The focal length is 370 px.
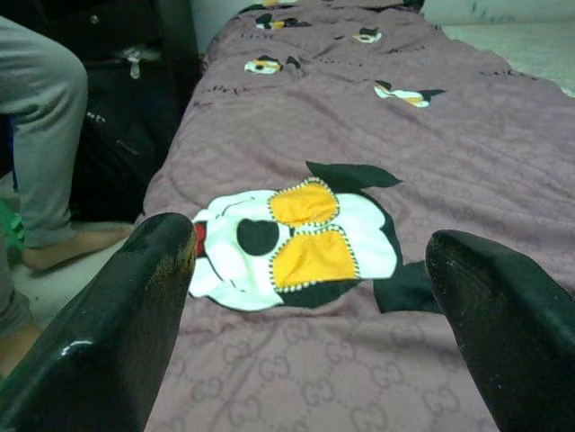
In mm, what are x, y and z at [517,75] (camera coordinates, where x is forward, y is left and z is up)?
(691, -431, 262)

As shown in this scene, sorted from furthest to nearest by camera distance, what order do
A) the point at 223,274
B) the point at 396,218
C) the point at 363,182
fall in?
the point at 363,182, the point at 396,218, the point at 223,274

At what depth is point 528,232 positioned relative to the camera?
0.969ft

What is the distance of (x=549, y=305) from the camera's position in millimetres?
61

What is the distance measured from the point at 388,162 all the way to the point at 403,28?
0.817 meters

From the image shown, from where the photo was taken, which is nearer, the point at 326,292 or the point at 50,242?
the point at 326,292

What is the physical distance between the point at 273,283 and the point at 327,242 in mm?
59

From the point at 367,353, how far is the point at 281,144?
328mm

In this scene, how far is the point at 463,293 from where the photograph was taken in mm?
82

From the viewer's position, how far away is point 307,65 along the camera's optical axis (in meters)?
0.787

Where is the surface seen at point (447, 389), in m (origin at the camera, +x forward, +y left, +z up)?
(0.181, -0.079, -0.087)

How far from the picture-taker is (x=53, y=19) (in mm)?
939

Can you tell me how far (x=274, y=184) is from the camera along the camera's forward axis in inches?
15.45

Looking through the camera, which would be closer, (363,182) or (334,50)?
(363,182)

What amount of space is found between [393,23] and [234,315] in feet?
3.702

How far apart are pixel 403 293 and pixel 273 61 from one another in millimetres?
722

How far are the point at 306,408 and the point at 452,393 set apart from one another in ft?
0.236

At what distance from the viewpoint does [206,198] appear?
0.376 metres

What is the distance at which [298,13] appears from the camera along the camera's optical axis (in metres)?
1.169

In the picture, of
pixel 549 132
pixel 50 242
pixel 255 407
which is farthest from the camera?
pixel 50 242

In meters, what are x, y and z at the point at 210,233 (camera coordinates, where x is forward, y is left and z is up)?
(0.322, 0.069, -0.017)

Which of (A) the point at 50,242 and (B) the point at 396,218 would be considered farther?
(A) the point at 50,242

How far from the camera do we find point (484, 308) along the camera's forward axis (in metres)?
0.074
